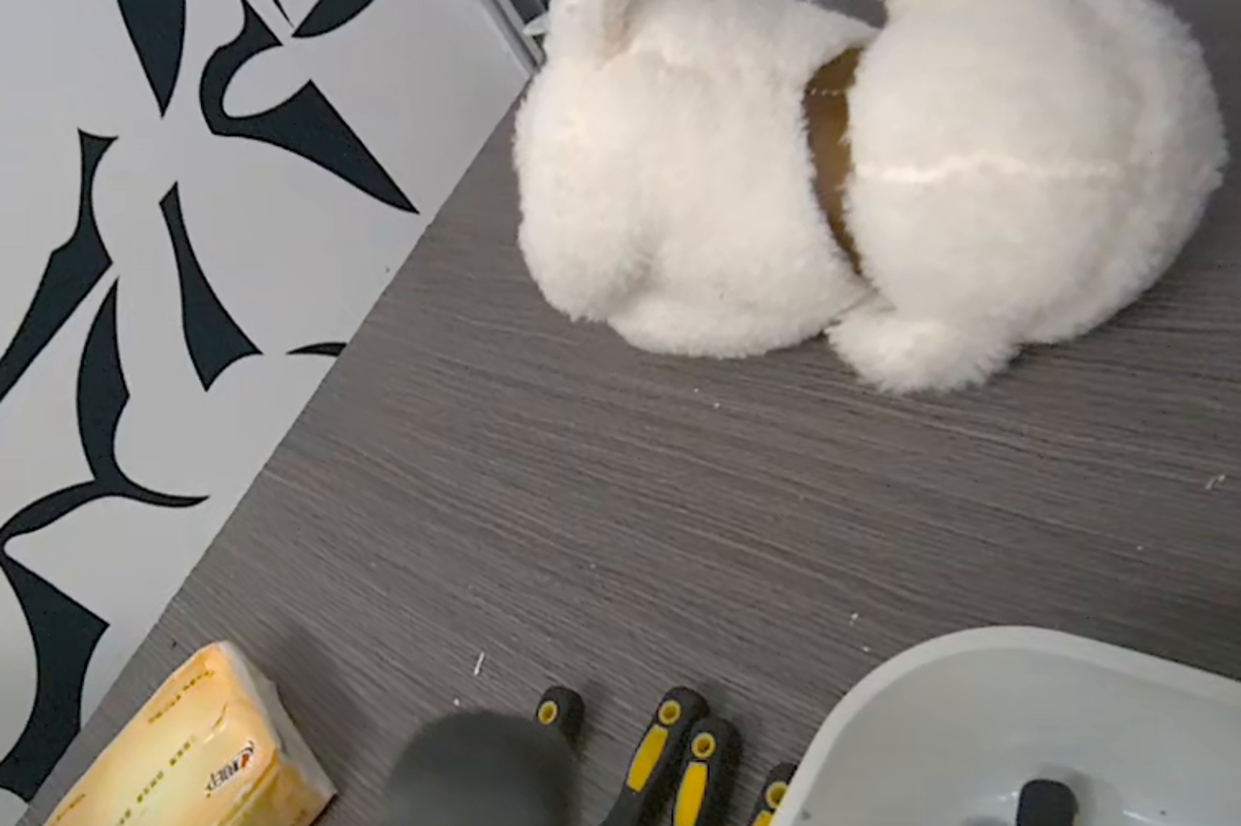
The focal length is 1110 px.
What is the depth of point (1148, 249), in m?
0.334
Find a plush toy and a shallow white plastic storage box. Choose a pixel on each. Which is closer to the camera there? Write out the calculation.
Plush toy: at (932, 186), depth ≈ 34.1 cm
Shallow white plastic storage box: at (1238, 790), depth ≈ 26.2 cm
Depths: 26.2 < 34.1
Answer: shallow white plastic storage box
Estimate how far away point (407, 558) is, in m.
0.549
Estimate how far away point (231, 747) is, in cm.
48.7
